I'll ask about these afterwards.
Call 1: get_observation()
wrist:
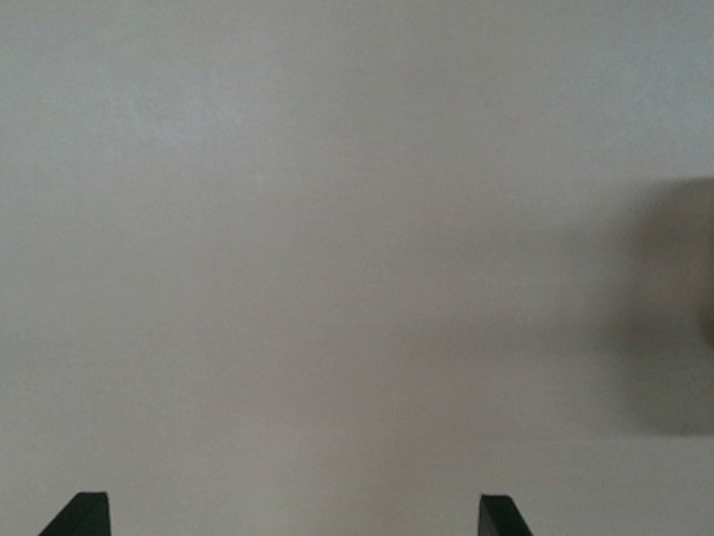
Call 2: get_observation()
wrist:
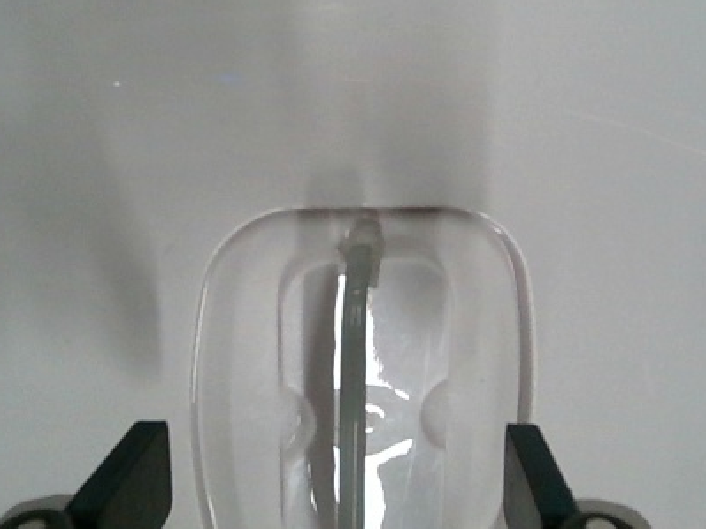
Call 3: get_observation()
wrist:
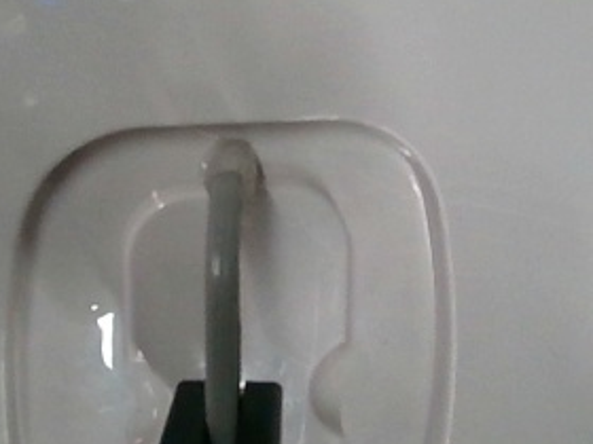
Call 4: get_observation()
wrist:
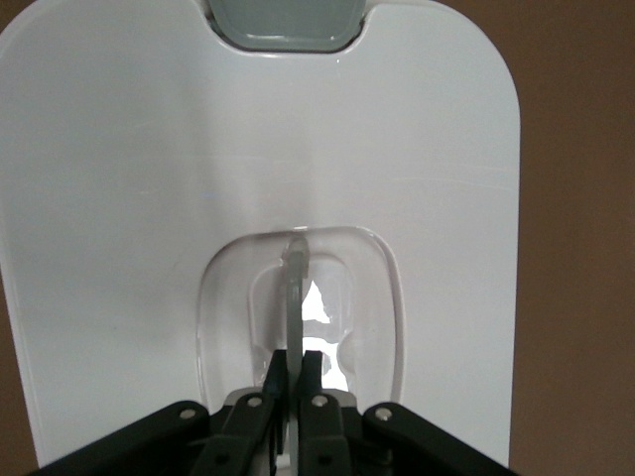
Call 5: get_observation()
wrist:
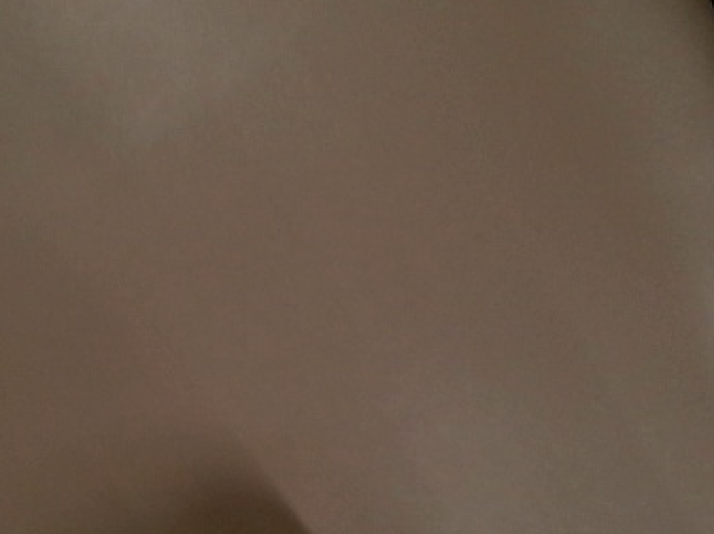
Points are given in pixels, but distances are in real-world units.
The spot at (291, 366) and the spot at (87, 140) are 19.8cm apart.
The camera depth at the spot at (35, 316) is 46.0cm.
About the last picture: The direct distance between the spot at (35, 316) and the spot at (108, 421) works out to 8.5cm.
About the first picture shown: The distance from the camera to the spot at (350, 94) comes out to 58.6cm.
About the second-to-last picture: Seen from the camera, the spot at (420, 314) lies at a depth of 19.3cm.
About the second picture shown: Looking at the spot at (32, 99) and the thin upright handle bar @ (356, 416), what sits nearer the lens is the spot at (32, 99).
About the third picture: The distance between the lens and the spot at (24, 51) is 15.3cm.
